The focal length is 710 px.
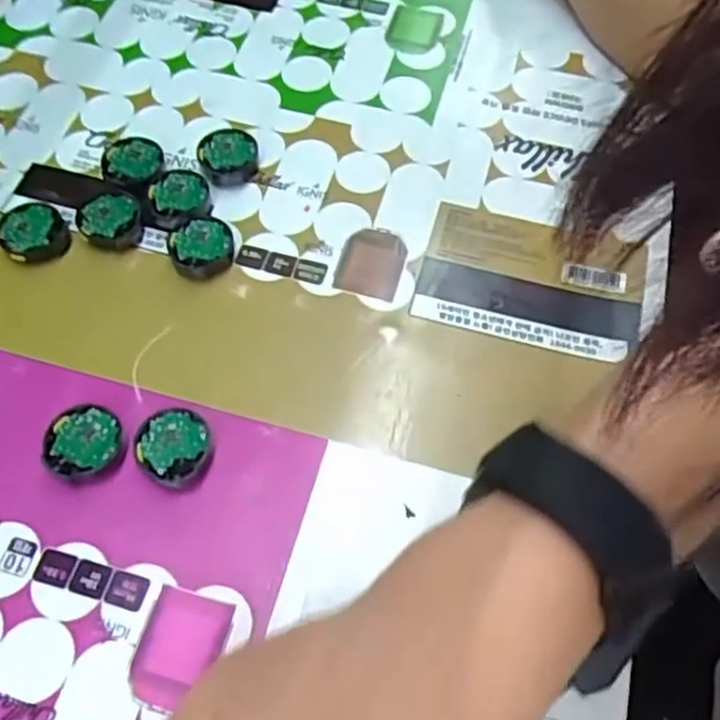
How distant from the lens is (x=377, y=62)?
1.304 ft

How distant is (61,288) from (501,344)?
20.4 centimetres

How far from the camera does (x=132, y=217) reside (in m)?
0.332

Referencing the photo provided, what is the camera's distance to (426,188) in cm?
35.5

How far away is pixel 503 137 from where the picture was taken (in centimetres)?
37.4

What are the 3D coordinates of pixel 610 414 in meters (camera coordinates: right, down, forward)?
(0.062, 0.013, 0.174)

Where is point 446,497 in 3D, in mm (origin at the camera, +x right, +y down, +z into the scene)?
(34, 54, 277)

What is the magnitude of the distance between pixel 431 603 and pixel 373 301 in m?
0.171

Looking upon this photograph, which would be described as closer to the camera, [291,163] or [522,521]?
[522,521]

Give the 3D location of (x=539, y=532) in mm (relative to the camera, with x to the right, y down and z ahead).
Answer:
(44, 42, 174)

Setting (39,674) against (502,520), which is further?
(39,674)

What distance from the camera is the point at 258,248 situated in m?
0.337

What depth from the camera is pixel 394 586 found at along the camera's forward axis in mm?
182

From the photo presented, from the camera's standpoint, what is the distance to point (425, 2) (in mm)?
427

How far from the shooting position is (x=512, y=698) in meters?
0.161

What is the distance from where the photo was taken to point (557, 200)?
1.142 ft

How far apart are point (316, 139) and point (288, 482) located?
0.187 metres

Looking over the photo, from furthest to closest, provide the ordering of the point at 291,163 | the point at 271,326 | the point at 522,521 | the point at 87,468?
the point at 291,163
the point at 271,326
the point at 87,468
the point at 522,521

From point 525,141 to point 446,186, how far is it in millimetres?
54

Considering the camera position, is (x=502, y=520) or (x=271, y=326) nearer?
(x=502, y=520)

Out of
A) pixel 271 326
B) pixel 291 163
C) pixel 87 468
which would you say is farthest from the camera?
pixel 291 163

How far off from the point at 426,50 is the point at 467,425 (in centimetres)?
23.4

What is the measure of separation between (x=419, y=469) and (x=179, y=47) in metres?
0.281
